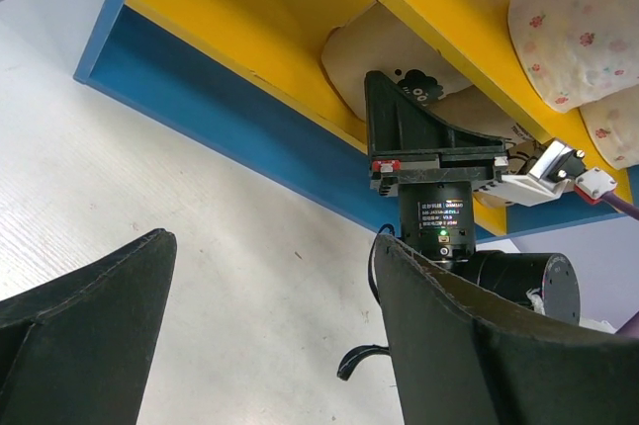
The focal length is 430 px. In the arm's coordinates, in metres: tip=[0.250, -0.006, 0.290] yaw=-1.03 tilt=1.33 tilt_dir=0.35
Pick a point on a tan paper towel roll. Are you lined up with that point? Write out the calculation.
Tan paper towel roll: pixel (608, 24)
Spot straight below the gripper: (86, 310)
Gap right in the image ≈ 0.241 m
Gap up in the image ≈ 0.185 m
Image right, in the arm's axes = (cos(yaw), sin(yaw)) = (cos(-1.03), sin(-1.03)) = (0.515, -0.857)
Image up, in the arm's axes = (-sin(yaw), cos(yaw)) = (0.857, 0.515)
Move = gap right * image right + gap up * image up = 0.241 * (0.515, -0.857) + 0.185 * (0.857, 0.515) = (0.283, -0.111) m
Goal = tip + move = (0.250, -0.006) + (0.283, -0.111) = (0.533, -0.117) m
Length of the move = sqrt(0.283^2 + (-0.111)^2) = 0.304 m
Lined up (within 0.02 m)? 0.304 >= 0.02, so no
